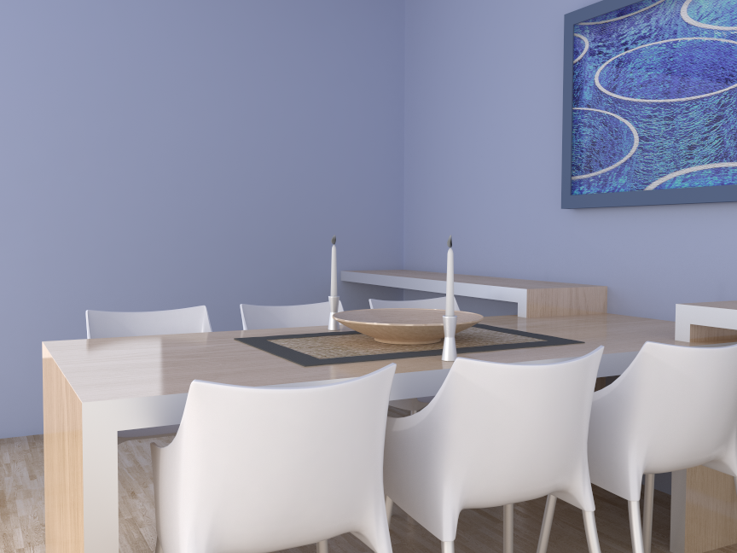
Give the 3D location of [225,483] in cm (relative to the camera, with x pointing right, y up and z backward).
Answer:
(-27, -40, -145)

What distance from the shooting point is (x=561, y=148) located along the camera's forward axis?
365 centimetres

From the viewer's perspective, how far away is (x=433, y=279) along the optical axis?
3.89 meters

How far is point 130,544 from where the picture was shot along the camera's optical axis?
103 inches

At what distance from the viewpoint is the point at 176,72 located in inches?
168

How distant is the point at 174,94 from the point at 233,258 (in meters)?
0.99

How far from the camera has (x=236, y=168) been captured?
4.46 metres

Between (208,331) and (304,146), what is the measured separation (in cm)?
205

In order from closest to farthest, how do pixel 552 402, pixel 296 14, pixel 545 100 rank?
pixel 552 402 → pixel 545 100 → pixel 296 14

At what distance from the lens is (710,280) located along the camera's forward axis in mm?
2933

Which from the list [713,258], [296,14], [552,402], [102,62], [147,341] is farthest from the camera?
[296,14]

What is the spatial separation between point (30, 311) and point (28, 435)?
66 centimetres

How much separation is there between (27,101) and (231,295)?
1.51 m

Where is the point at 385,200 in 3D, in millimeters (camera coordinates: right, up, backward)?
(114, 493, -4935)

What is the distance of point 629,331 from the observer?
275cm

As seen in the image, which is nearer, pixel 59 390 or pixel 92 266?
pixel 59 390

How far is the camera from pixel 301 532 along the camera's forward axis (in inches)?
60.9

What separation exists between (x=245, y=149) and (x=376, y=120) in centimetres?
91

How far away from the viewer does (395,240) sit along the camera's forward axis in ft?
16.3

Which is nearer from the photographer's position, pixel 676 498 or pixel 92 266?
pixel 676 498

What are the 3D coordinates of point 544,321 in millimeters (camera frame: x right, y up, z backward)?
(717, -182, -3076)

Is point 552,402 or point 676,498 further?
point 676,498

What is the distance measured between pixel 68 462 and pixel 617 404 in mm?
1409
